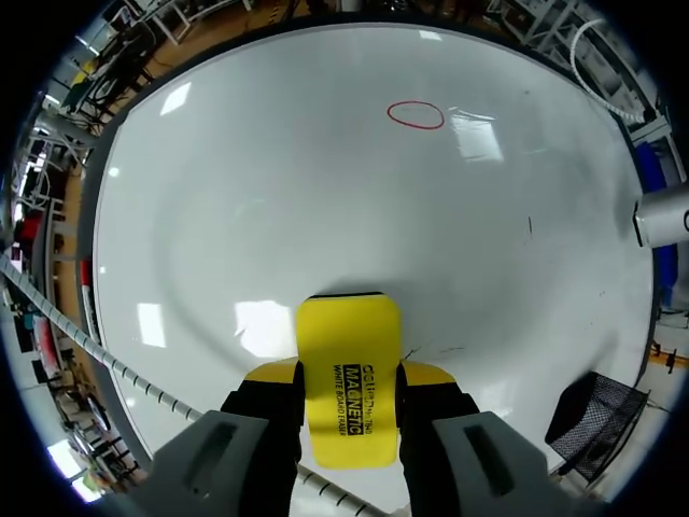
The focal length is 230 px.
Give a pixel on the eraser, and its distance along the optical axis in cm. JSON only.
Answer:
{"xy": [347, 345], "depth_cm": 9.3}

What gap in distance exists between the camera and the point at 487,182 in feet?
0.419

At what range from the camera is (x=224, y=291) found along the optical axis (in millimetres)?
131

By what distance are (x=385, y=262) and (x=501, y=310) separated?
8.6 centimetres

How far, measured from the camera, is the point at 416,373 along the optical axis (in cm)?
8.4

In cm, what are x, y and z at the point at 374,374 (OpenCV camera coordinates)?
(1.0, 4.8, 9.0)

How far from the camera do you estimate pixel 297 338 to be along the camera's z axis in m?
0.093

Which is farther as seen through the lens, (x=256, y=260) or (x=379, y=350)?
(x=256, y=260)

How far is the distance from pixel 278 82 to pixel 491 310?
0.237 metres

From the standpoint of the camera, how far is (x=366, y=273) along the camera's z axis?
129 mm

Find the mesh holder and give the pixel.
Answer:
(598, 421)

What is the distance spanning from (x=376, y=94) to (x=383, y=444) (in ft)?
0.719

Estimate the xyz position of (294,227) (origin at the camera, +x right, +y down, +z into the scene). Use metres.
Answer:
(-0.033, -0.021, 0.131)

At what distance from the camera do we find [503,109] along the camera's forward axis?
0.129 metres

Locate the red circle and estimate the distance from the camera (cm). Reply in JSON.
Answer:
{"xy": [417, 114], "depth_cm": 13.1}

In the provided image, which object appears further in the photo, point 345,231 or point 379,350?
point 345,231

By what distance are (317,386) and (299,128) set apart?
15.5 centimetres

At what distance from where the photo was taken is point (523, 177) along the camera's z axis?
0.127m

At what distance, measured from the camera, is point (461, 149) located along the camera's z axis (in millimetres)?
129
